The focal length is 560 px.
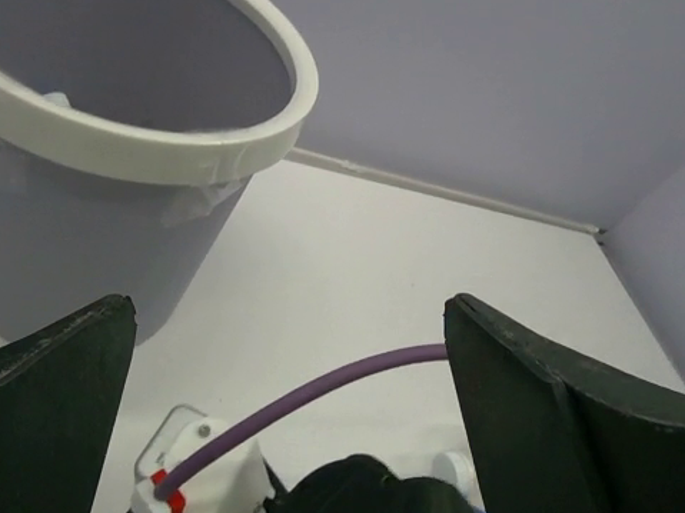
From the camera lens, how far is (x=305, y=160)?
790 mm

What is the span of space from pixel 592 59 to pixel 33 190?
73.2cm

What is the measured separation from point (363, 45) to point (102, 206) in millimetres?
480

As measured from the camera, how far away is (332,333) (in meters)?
0.607

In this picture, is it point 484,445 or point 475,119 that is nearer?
point 484,445

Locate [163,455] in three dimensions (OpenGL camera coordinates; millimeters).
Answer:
(-80, -89, -248)

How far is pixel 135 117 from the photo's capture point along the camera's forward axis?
1.577ft

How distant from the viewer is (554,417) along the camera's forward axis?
0.086m

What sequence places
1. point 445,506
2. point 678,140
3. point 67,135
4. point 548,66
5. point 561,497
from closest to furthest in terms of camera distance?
point 561,497 → point 445,506 → point 67,135 → point 548,66 → point 678,140

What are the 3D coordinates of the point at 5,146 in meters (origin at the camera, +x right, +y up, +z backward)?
(-0.173, 0.056, -0.274)

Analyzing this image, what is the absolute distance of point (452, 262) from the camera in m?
0.785

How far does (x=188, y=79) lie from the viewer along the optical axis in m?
0.455

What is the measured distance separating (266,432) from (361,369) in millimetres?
296

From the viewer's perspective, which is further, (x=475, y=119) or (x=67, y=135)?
(x=475, y=119)

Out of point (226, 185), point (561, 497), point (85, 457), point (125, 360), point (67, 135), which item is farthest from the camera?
point (226, 185)

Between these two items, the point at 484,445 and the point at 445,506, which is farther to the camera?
the point at 445,506

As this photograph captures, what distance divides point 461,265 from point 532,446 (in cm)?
70.7

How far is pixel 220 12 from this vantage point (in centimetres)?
43.3

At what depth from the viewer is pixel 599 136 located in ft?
2.899

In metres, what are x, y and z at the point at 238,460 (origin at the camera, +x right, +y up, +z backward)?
(-0.048, -0.094, -0.257)

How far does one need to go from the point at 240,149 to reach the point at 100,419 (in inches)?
7.98

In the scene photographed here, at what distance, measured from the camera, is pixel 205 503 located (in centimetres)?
24.4

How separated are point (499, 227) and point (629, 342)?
0.826ft
